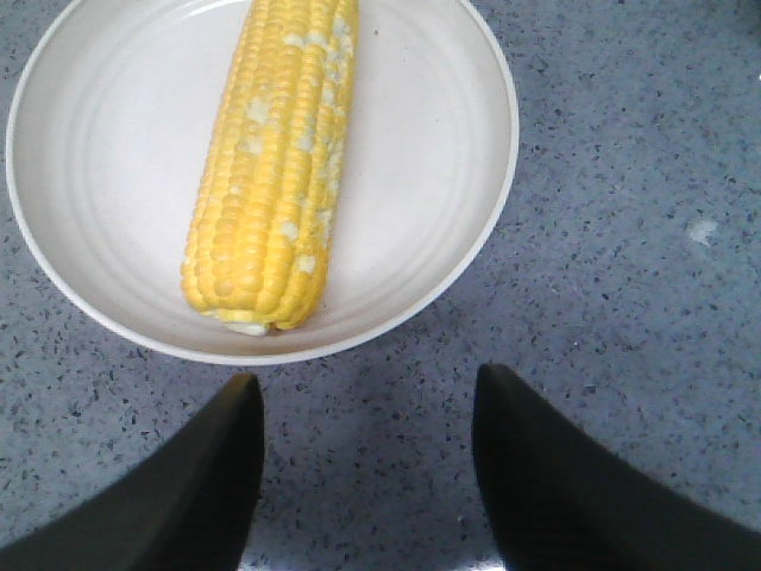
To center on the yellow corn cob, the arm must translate left.
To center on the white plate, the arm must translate left.
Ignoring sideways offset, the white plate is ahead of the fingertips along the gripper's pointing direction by 6 inches.
